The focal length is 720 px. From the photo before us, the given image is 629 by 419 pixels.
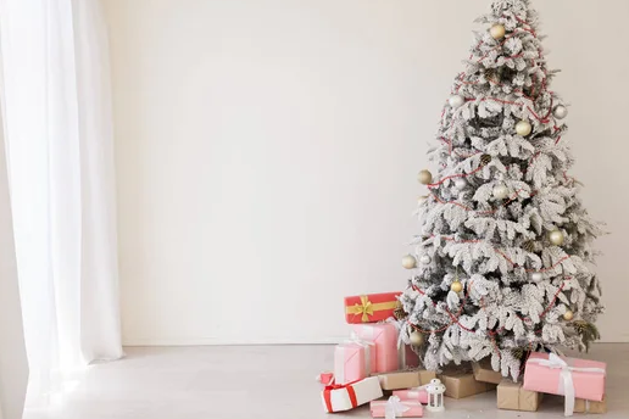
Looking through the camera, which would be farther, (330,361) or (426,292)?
(330,361)

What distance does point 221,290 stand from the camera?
3896mm

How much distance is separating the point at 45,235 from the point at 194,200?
1.00m

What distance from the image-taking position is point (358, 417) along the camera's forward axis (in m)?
2.73

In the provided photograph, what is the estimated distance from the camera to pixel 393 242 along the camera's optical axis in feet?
12.5

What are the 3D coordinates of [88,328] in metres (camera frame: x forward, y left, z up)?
(3.59, 1.12, -0.59)

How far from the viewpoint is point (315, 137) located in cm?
381

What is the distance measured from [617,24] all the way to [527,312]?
1.76 meters

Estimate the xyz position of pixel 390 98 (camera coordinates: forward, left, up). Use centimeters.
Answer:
(377, -40, 59)

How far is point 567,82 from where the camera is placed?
3680mm

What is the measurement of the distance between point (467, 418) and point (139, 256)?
2031mm

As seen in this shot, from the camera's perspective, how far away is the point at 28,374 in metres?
2.60

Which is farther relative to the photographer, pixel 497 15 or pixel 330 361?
pixel 330 361

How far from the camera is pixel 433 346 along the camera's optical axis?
9.54ft

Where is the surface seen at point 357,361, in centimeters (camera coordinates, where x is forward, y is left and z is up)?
(296, -18, -63)

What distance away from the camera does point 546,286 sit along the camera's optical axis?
2.79m

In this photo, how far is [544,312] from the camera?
109 inches

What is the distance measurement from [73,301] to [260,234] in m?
1.02

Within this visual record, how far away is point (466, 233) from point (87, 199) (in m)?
1.84

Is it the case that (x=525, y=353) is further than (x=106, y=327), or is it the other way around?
(x=106, y=327)

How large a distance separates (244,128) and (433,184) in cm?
122
